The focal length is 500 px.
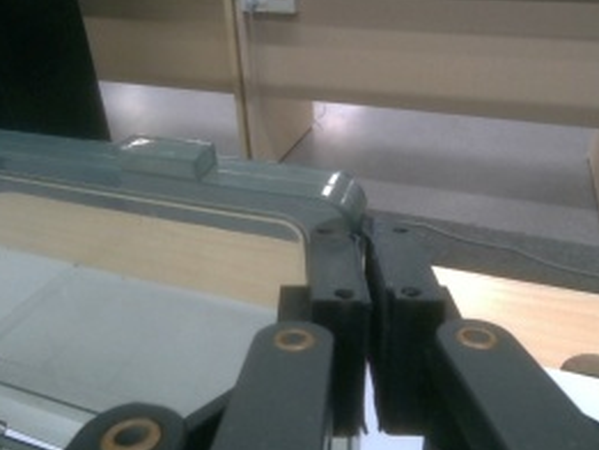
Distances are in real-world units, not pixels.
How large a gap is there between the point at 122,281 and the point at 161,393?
0.052 m

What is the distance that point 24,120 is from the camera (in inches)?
49.09

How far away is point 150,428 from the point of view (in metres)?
0.056

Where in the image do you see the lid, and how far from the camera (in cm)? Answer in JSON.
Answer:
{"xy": [92, 283], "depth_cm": 17.5}

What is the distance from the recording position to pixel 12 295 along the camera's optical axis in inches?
7.54

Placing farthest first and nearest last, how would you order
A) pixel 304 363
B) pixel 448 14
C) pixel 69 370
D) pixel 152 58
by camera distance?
pixel 152 58 → pixel 448 14 → pixel 69 370 → pixel 304 363

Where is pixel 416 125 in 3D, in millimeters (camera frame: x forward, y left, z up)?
(2219, -526, 447)

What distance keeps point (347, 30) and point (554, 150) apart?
3.476 feet

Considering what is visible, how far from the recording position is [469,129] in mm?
2163

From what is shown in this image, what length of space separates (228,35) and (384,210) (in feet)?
2.411

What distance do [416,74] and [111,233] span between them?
140.5cm

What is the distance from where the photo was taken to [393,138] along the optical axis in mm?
2104

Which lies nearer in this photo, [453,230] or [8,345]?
[8,345]

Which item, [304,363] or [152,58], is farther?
[152,58]

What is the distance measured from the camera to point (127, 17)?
1.632 m

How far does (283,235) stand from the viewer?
123mm

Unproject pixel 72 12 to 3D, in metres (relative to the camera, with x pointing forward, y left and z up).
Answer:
(1.268, 0.573, 0.537)

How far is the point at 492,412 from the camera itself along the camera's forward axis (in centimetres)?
5.5
